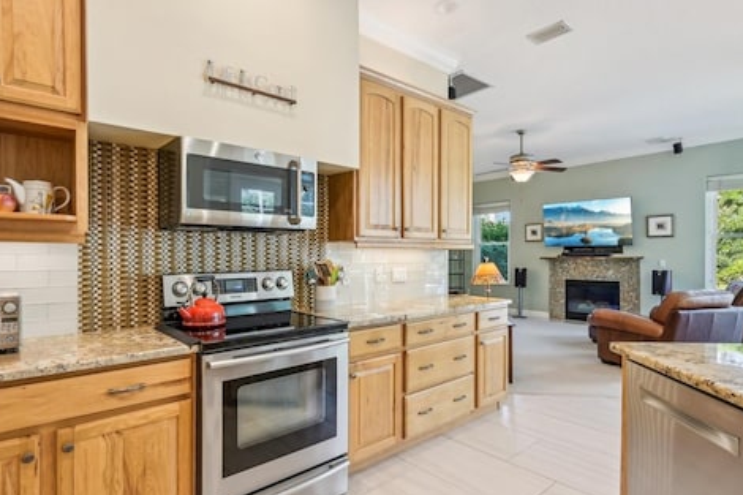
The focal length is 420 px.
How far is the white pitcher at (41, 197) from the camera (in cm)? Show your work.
Endpoints: (12, 192), (71, 196)
True size ~ 25.3 cm
Size in the image = sqrt((71 - 12)**2 + (196 - 192)**2) = 59 px
Depth = focal length * true size / size in the image = 420 * 25.3 / 59 = 180.1 cm
